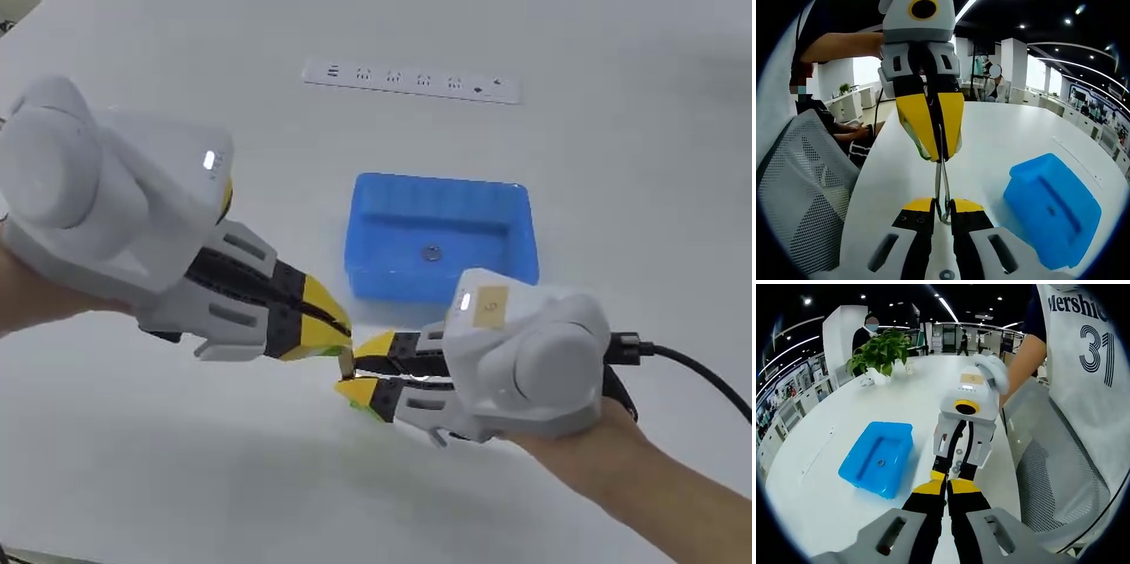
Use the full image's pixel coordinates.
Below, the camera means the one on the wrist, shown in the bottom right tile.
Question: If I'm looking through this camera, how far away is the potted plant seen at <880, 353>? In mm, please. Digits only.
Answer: 484

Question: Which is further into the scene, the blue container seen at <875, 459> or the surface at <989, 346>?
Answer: surface at <989, 346>

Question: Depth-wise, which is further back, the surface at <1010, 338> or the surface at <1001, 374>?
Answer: surface at <1010, 338>

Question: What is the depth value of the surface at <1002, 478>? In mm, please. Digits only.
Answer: 217

